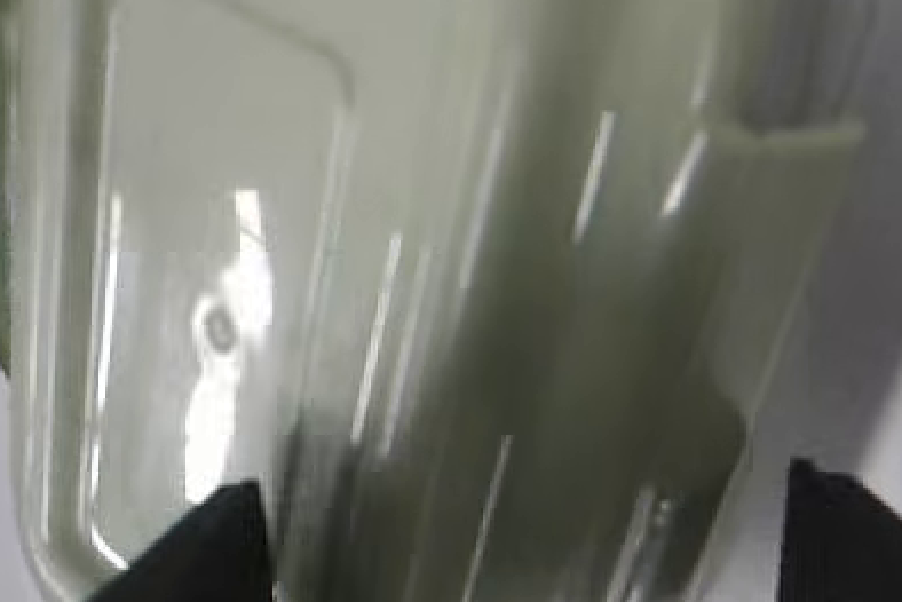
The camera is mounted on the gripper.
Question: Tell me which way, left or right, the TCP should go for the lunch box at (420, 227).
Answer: left

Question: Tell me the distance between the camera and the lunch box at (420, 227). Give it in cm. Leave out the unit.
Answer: 10.9

